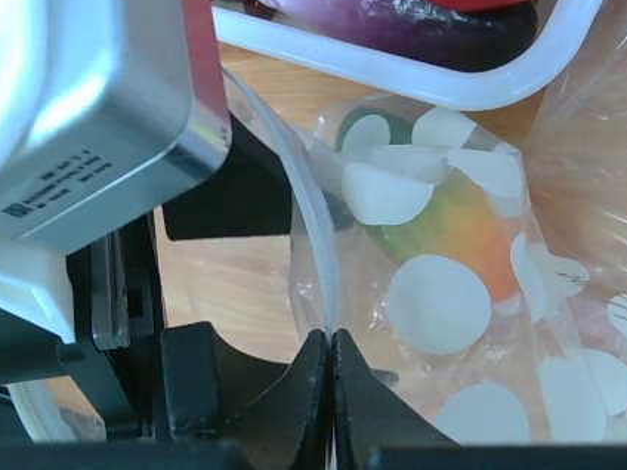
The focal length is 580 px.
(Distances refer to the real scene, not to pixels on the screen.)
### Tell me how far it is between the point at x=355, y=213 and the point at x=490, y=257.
Roughly 41 millimetres

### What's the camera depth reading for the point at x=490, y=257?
Roughly 165 millimetres

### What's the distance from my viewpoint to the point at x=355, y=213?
Roughly 166 millimetres

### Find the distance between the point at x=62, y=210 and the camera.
Roughly 103 millimetres

